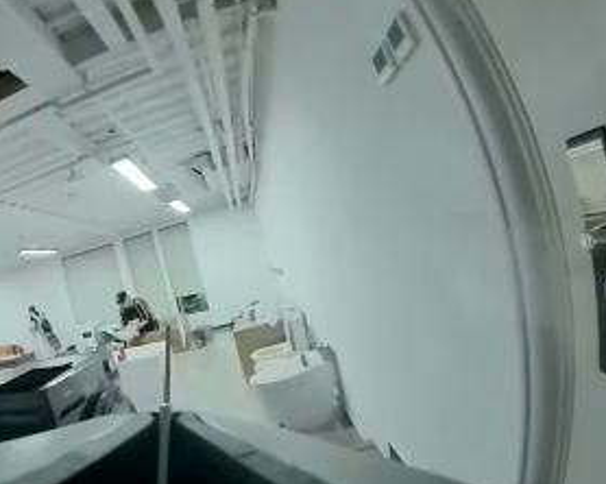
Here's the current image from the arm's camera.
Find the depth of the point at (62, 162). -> Approximately 241.7 centimetres
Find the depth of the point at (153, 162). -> Approximately 315.0 centimetres
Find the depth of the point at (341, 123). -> Approximately 131.7 centimetres
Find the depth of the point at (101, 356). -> Approximately 128.7 centimetres
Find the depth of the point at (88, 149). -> Approximately 242.8 centimetres
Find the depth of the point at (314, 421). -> Approximately 250.3 centimetres
